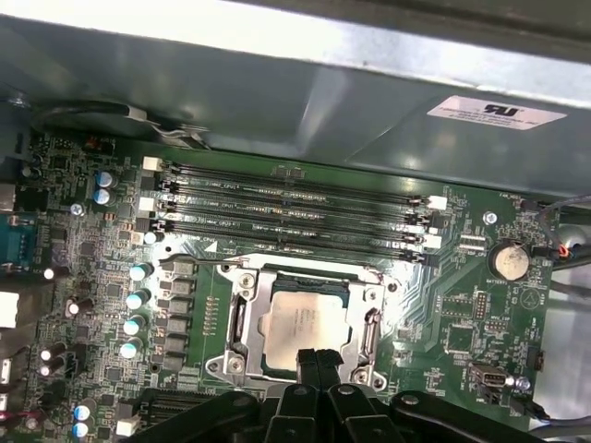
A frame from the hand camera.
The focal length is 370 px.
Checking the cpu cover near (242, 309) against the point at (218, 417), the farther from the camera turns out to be the cpu cover near (242, 309).
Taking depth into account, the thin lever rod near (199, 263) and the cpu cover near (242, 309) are 35 millimeters apart.
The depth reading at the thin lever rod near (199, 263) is 200 millimeters.
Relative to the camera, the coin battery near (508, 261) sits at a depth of 206 millimeters.
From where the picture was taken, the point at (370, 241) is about 205 millimeters away.
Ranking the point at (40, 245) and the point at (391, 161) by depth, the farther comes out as the point at (40, 245).
